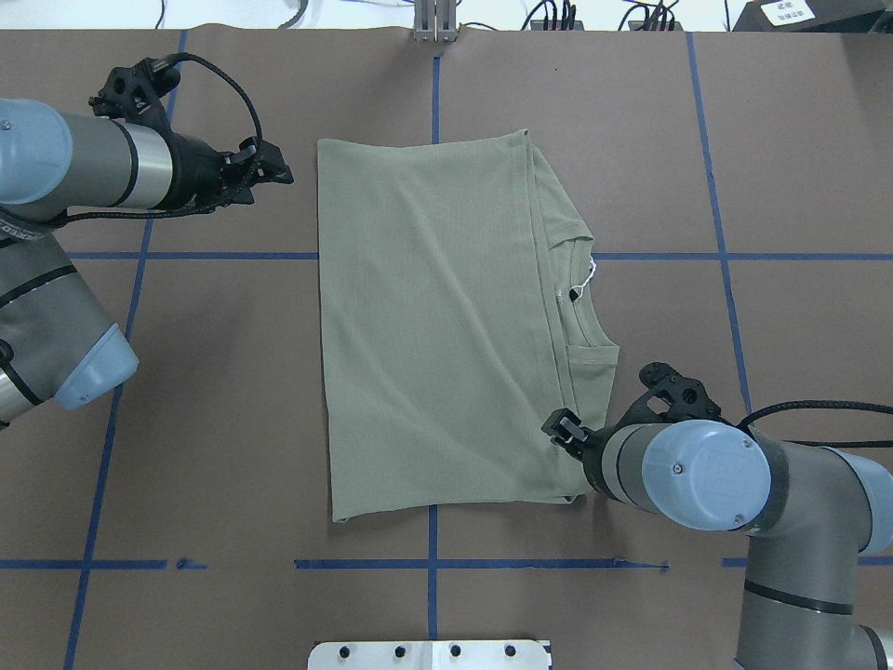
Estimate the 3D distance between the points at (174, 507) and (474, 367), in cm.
40.0
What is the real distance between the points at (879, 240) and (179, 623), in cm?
103.4
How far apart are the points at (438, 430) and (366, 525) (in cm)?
13.9
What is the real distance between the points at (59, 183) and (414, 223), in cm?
47.3
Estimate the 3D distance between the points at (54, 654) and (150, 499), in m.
0.184
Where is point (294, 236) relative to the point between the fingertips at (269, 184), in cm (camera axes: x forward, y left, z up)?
13.4, 0.2, -4.2
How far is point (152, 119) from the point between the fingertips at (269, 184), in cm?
16.6
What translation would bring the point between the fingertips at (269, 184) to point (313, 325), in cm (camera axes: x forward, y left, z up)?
9.1, -3.4, -16.5
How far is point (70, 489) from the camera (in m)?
0.783
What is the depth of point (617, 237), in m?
0.907
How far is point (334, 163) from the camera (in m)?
0.931
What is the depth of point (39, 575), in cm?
74.2
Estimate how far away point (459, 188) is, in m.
0.931
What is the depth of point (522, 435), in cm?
79.6
